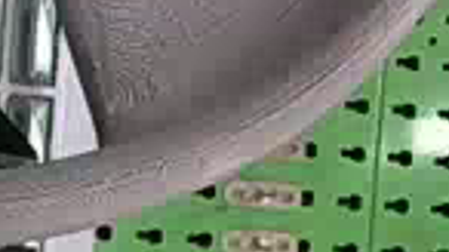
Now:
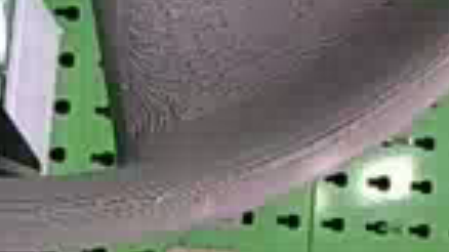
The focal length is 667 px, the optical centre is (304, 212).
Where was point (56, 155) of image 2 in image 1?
hidden
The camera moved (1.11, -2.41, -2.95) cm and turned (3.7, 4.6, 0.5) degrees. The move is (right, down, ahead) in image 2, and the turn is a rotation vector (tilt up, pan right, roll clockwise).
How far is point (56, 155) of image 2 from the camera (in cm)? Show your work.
Same point in image 1: hidden, so can't triangulate
Estimated depth ~ 67.1 cm
